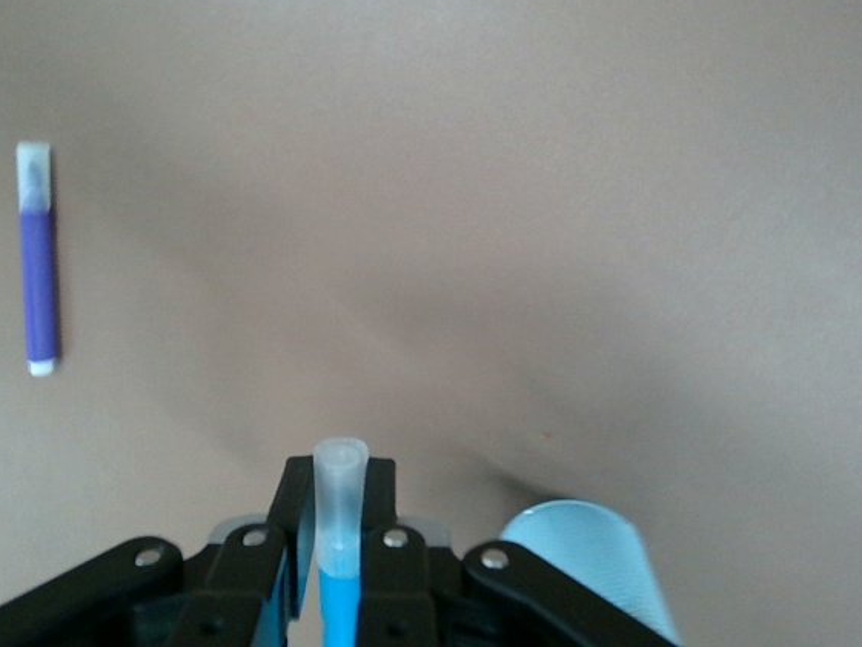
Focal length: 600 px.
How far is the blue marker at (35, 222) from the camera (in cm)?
34.6
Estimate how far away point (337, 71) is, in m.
0.294
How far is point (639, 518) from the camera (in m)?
0.325
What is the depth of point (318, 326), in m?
0.328
